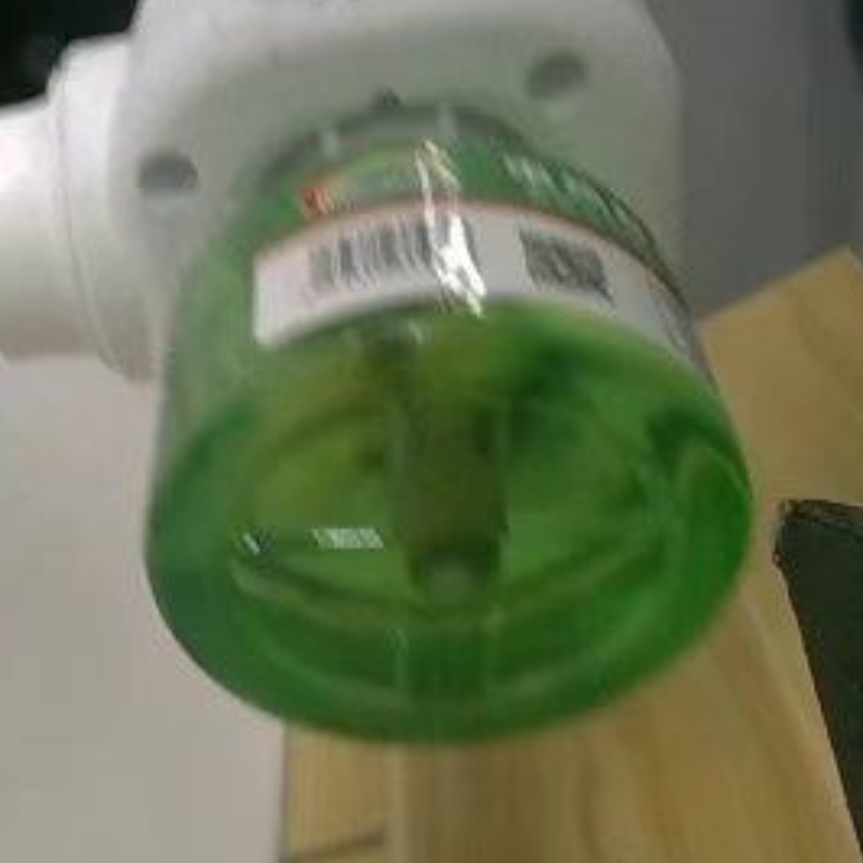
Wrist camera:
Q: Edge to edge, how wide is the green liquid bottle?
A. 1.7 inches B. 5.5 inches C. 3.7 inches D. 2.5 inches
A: A
